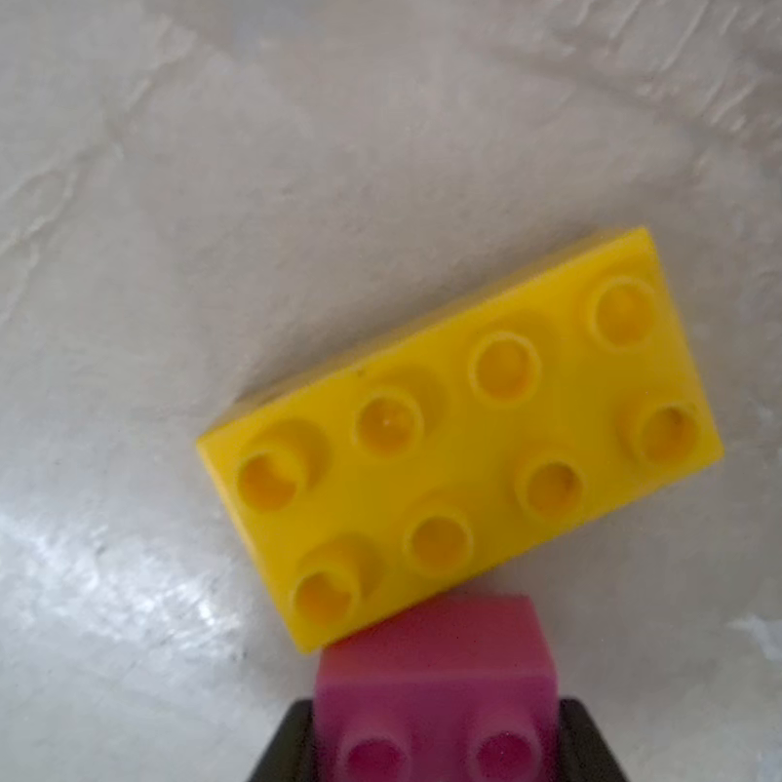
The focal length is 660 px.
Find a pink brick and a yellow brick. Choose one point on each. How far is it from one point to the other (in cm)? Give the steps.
Pink brick: pixel (435, 689), depth ≈ 8.4 cm
Yellow brick: pixel (520, 413), depth ≈ 8.7 cm
Difference in the image plane ≈ 3.4 cm
Depth difference = 8.7 − 8.4 = 0.3 cm
Total distance = √(difference in the image plane² + depth difference²) = √(3.4² + 0.3²) = 3.4 cm
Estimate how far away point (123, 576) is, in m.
0.108
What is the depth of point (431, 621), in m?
0.098
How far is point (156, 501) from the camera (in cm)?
10.6
